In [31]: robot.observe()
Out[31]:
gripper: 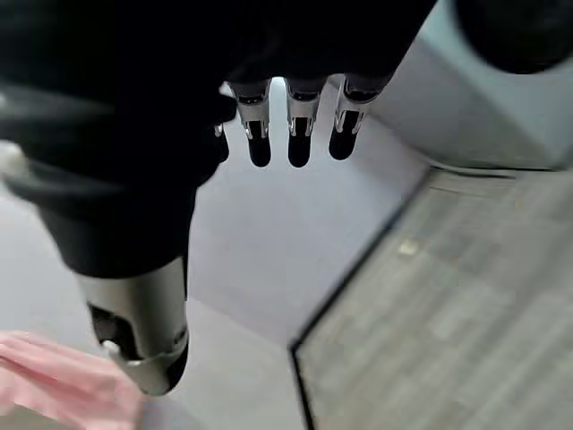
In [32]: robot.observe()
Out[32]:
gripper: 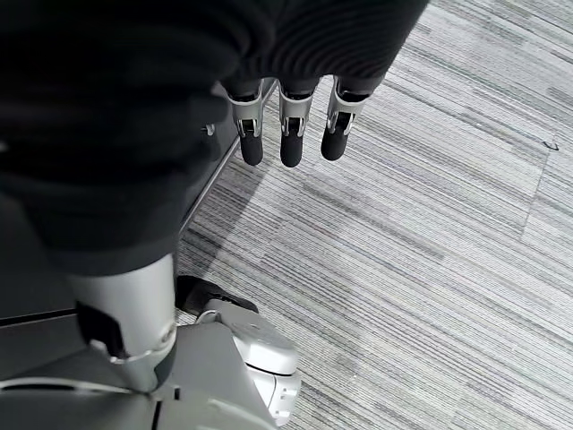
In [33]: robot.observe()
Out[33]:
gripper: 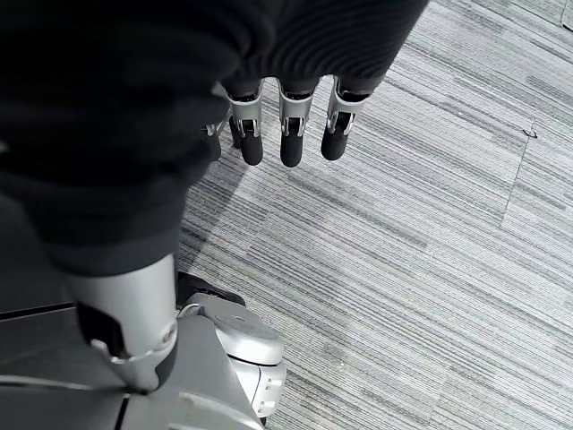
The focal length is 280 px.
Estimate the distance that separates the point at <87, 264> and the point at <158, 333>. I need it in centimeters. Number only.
3.6

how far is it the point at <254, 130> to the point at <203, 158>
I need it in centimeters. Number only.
10.0

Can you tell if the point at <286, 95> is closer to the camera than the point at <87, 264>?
No.

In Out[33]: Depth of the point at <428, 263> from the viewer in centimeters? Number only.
58.1

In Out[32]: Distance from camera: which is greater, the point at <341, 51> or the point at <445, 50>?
point at <445, 50>

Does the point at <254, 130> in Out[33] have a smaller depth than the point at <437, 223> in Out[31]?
Yes.

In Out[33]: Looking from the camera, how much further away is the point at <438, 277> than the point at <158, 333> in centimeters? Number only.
48.7

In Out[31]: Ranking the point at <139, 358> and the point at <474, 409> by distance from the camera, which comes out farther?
point at <474, 409>

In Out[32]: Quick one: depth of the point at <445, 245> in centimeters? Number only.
58.4

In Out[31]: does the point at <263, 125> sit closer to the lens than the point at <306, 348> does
Yes.

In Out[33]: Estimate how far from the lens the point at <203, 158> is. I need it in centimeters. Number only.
7.2

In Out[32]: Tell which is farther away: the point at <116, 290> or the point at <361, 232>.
point at <361, 232>

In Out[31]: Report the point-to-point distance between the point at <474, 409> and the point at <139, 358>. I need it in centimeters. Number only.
87.4

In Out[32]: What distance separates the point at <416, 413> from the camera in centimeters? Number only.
51.9

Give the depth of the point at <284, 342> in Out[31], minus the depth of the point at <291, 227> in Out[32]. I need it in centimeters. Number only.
62.0

